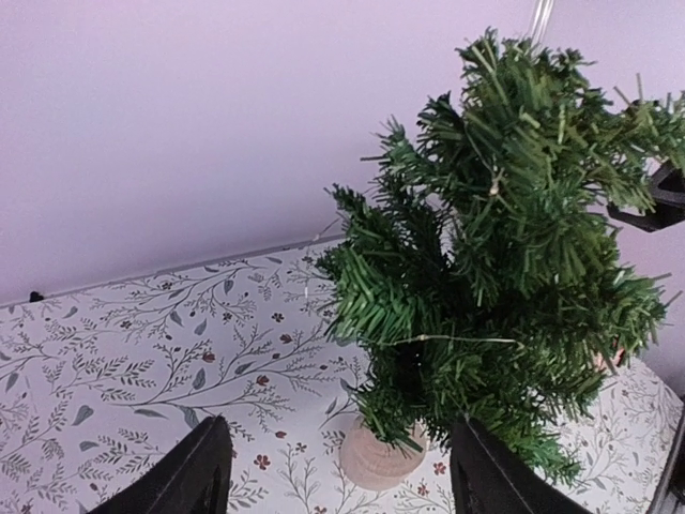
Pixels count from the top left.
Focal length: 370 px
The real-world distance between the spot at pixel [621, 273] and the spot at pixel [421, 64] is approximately 56.9 cm.
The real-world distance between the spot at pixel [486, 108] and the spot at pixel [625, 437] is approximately 59.1 cm.
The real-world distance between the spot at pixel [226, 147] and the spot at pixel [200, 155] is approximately 3.9 cm.
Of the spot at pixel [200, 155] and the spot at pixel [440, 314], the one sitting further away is the spot at pixel [200, 155].
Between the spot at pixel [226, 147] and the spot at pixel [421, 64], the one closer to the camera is the spot at pixel [226, 147].
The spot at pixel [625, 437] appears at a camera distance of 40.5 cm.
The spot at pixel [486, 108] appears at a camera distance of 14.3 cm.
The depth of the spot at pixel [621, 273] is 12.7 cm.
